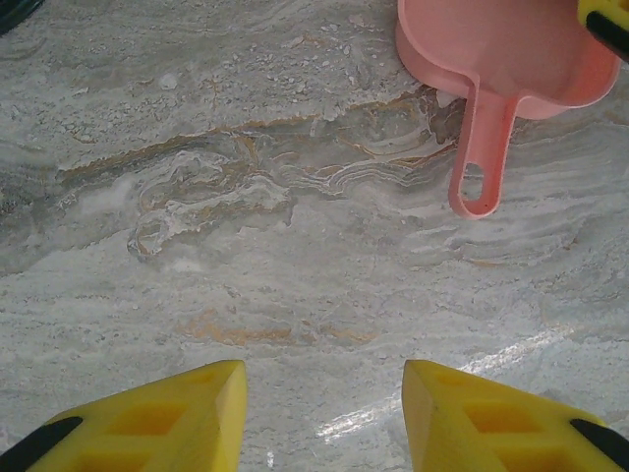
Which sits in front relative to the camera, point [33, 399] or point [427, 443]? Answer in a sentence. That's point [427, 443].
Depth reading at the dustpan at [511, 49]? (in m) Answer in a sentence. The camera is 0.250 m from the dustpan at [511, 49].
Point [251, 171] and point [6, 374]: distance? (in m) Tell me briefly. Best guess: 0.194 m.
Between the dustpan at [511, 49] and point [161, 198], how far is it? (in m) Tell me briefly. Just about 0.245 m.
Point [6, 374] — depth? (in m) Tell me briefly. Roughly 0.234 m from the viewpoint.
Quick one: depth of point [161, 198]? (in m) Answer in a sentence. It's roughly 0.239 m from the lens.
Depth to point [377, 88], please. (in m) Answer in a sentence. That's 0.246 m.
